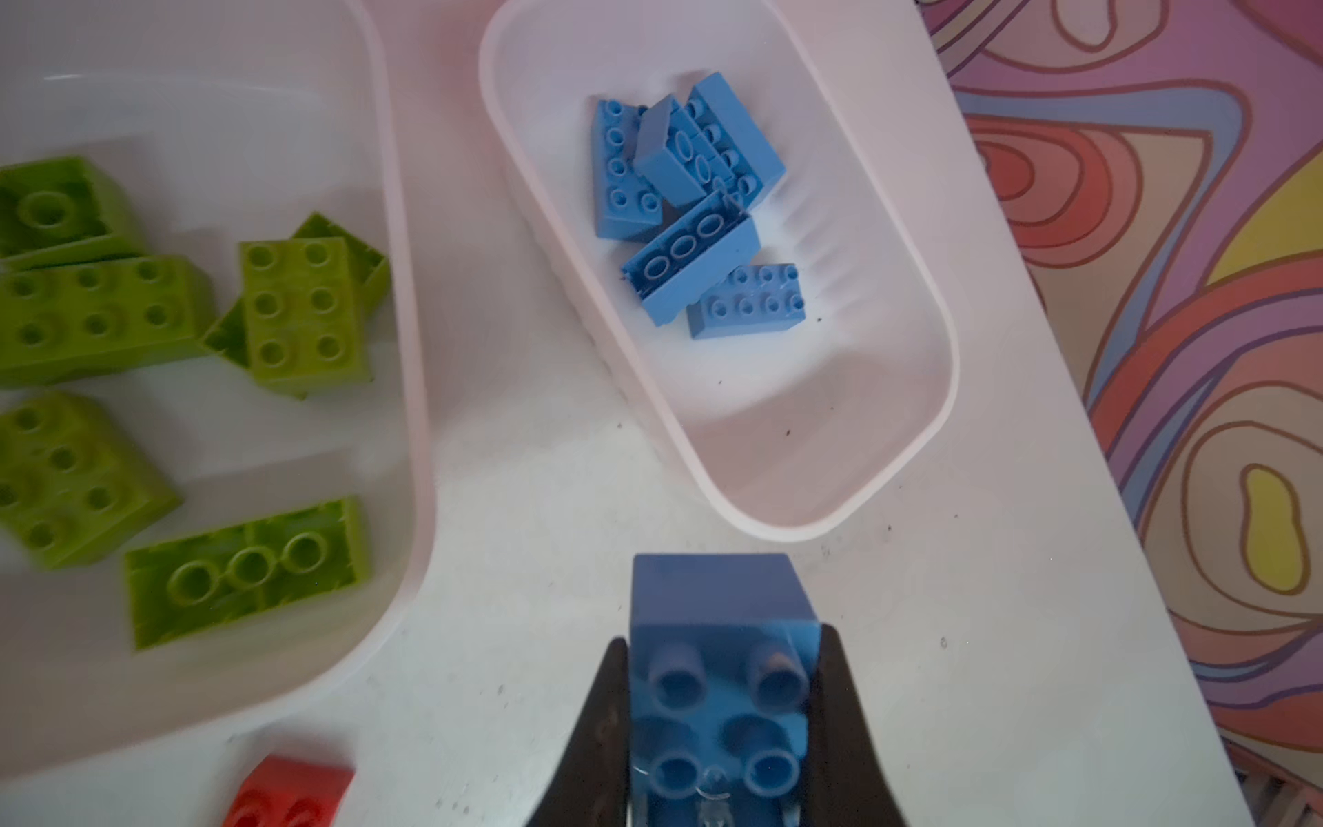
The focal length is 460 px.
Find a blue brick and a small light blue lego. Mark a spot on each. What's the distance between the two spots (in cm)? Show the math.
Blue brick: pixel (627, 202), depth ≈ 23.0 cm
Small light blue lego: pixel (719, 113), depth ≈ 25.1 cm
Gap across the image ≈ 7.2 cm
Depth gap = 25.1 - 23.0 = 2.1 cm
Distance = sqrt(gap across the image^2 + depth gap^2) = sqrt(7.2^2 + 2.1^2) = 7.5 cm
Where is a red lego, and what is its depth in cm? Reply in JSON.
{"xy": [291, 794], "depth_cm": 16.0}
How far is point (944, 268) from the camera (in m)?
0.336
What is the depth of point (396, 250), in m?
0.158
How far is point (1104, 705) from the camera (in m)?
0.316
